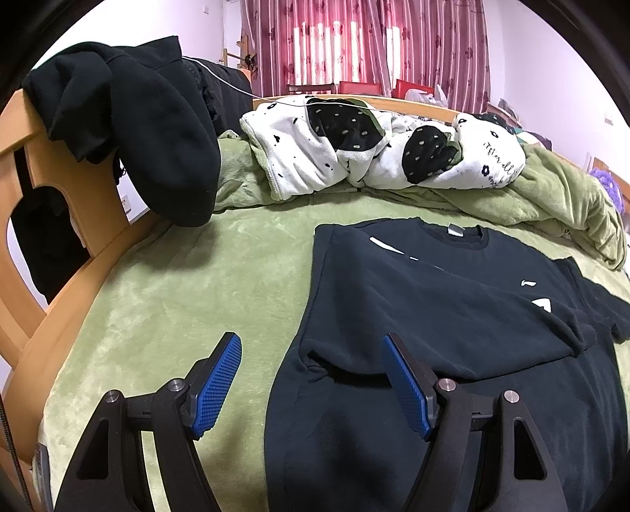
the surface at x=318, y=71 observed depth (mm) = 1539
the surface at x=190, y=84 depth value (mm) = 254
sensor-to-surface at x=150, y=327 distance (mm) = 259
